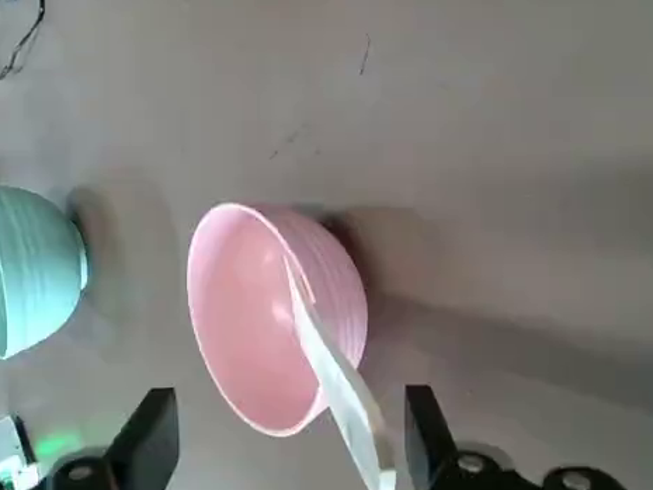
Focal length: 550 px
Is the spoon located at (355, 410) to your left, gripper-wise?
no
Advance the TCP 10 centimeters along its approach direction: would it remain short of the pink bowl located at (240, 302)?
yes
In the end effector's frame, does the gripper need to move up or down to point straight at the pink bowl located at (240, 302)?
down
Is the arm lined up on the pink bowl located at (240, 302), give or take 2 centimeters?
no
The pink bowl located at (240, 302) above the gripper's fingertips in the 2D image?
yes
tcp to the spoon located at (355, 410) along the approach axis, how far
about 1.1 centimeters
